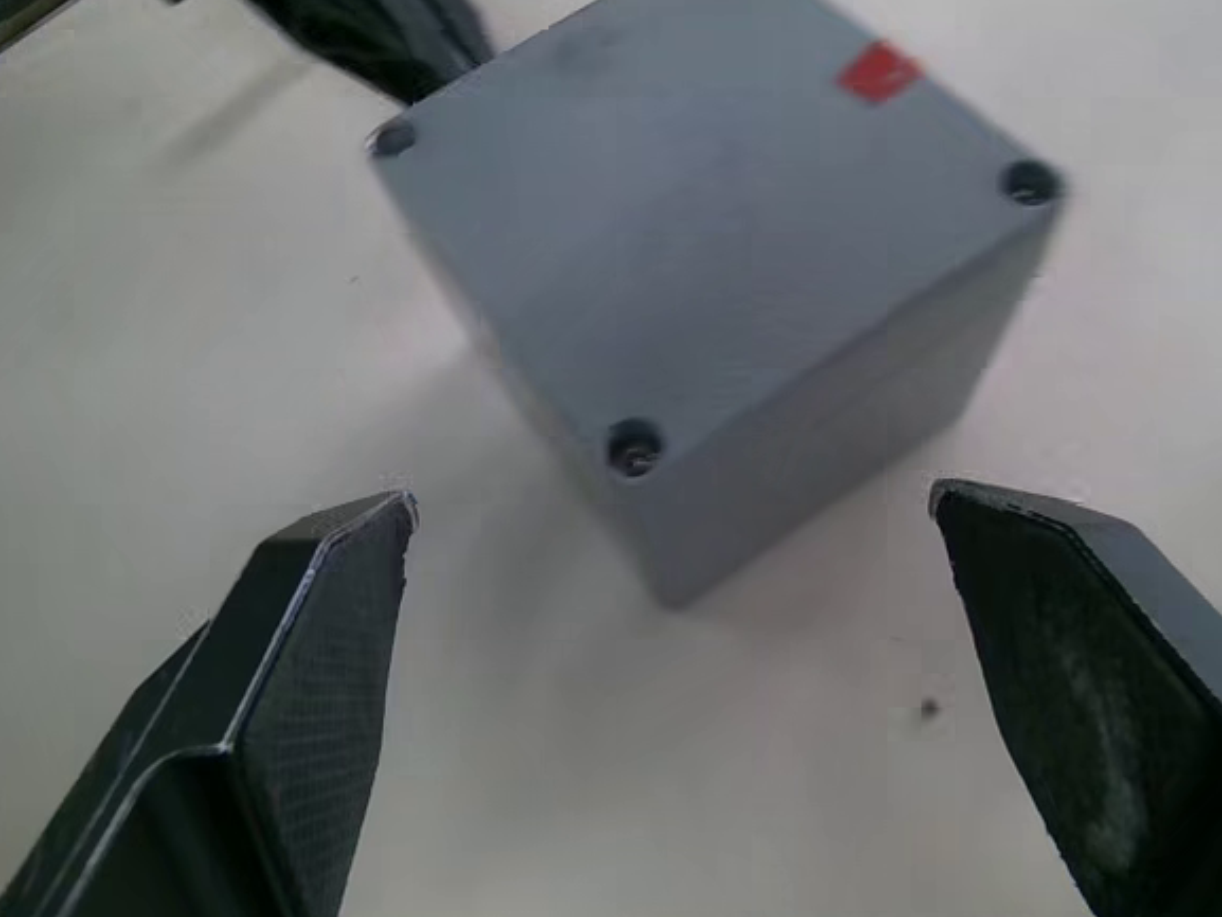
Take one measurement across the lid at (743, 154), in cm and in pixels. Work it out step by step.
Physical size: about 7.3 cm
Opposite edges: (485, 318), (898, 57)
Apparent size = sqrt((898 - 485)^2 + (318 - 57)^2) = 489 px
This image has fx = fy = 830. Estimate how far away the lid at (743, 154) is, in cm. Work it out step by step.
Depth = focal length * physical size / apparent size = 830 * 7.3 / 489 = 12.4 cm
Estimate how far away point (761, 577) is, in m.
0.148
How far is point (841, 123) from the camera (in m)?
0.119
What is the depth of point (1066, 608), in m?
0.075
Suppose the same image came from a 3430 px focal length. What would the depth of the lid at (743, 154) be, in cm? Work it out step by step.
Depth = focal length * physical size / apparent size = 3430 * 7.3 / 489 = 51.2 cm
